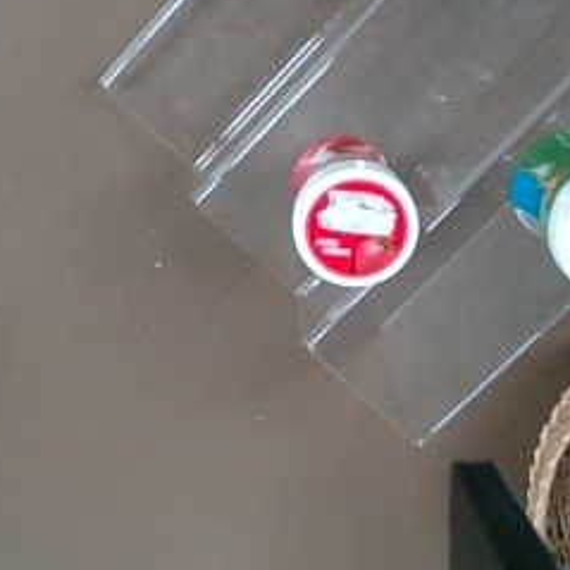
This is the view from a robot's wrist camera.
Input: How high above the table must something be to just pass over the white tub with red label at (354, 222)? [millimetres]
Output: It reaches 173 mm.
